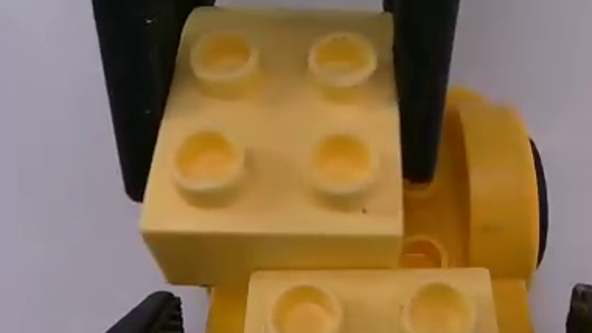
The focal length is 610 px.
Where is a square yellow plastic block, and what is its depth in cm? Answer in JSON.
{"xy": [275, 173], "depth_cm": 7.7}
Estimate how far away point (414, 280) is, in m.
0.08
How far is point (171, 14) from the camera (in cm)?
8.4
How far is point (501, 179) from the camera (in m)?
0.10
